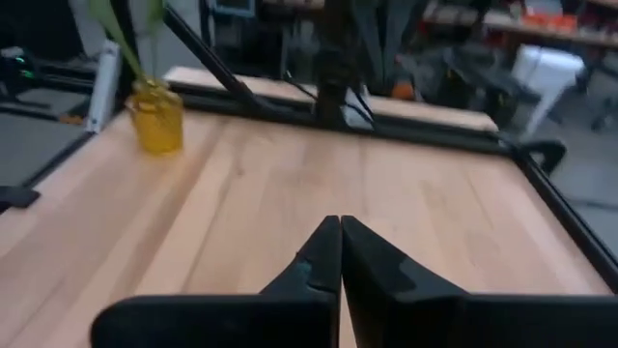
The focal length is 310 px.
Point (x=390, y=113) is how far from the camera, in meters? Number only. 0.637
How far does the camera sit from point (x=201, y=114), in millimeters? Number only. 576
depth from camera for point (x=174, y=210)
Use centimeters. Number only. 38.7
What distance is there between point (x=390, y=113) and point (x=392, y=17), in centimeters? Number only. 43.6
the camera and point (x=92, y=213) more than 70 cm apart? No
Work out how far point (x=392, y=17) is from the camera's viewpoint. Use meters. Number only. 0.214
